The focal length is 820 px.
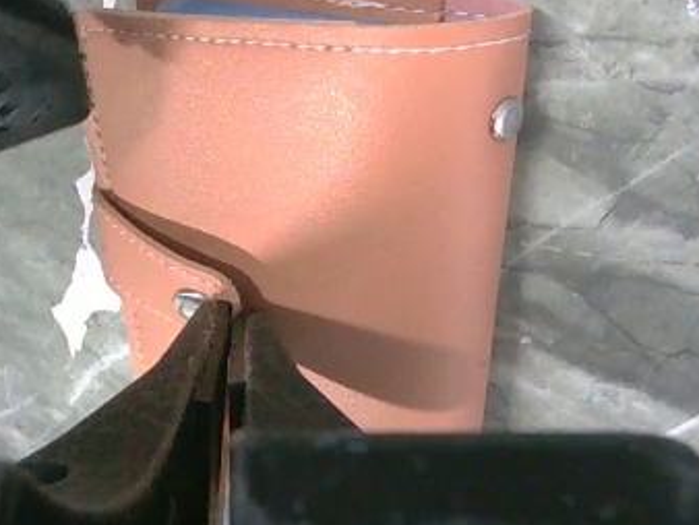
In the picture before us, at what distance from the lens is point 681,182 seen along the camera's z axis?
0.13m

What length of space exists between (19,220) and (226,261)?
0.268ft

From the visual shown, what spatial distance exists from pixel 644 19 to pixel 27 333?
0.574 feet

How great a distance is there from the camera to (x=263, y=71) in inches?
4.81

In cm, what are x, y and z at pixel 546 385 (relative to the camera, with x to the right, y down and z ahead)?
(3.6, 2.2, 15.5)

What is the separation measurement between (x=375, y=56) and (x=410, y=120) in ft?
0.03

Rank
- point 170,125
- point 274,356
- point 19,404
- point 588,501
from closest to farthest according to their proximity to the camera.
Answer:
point 588,501, point 274,356, point 170,125, point 19,404

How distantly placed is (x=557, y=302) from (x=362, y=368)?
0.04 metres

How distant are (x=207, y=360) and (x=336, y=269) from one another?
0.03 metres

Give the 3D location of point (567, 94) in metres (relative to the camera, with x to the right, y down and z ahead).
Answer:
(0.033, -0.026, 0.127)

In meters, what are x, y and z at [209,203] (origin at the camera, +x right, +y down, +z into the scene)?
(-0.024, -0.010, 0.140)

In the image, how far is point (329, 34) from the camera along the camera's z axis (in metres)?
0.12

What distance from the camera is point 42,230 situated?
0.20 m

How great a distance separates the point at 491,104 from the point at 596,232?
31 mm

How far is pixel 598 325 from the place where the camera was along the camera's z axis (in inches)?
5.70

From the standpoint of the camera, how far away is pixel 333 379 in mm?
146

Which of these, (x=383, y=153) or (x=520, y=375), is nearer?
(x=383, y=153)

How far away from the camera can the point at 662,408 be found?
14.8cm

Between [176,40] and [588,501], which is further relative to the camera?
[176,40]

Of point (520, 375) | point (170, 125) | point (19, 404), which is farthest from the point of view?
point (19, 404)

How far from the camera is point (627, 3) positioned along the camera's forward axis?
4.61 inches

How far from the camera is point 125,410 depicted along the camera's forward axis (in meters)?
0.09
